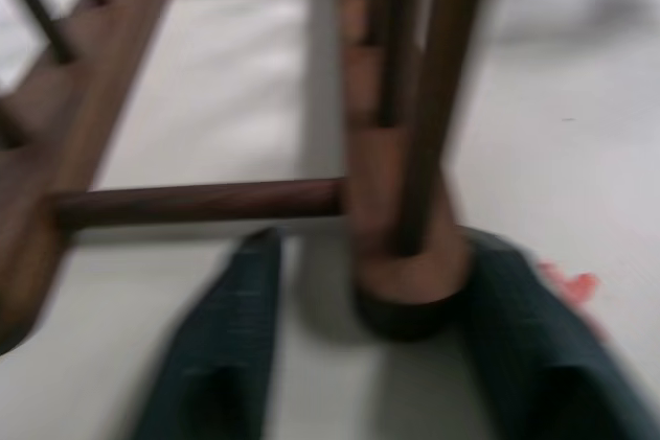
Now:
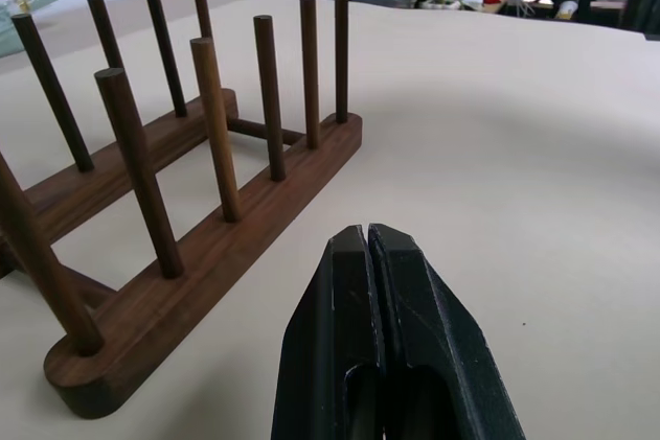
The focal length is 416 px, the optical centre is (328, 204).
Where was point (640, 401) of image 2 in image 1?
out of view
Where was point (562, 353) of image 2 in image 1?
[633, 139]
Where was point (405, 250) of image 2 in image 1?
on the gripper
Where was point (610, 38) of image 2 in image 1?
out of view
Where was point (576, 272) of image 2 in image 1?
[626, 52]
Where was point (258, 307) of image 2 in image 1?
[241, 144]
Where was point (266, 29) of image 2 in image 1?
out of view
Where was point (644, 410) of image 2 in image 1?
out of view
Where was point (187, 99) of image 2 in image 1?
out of view
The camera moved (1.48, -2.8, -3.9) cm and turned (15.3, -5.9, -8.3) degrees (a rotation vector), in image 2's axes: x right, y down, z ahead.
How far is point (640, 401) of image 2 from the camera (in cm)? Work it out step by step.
Same point in image 1: out of view, so can't triangulate
Depth ≈ 13.0 cm
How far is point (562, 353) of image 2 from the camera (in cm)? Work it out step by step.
Same point in image 1: (633, 139)
Lens distortion: small
Corrected for the turn = (633, 139) rotated by (-15.3, 5.9, 8.3) degrees = (706, 302)
Parallax in x = 706 − 562 = 144 px
Pixels from centre = 706 − 328 = 378 px
Depth = (focal length × move right − pixels from centre × move ahead) / parallax = (416 × 1.48 − 378 × (-3.9)) / 144 = (615.68 − (-1474.2)) / 144 = 2089.88 / 144 = 14.5 cm
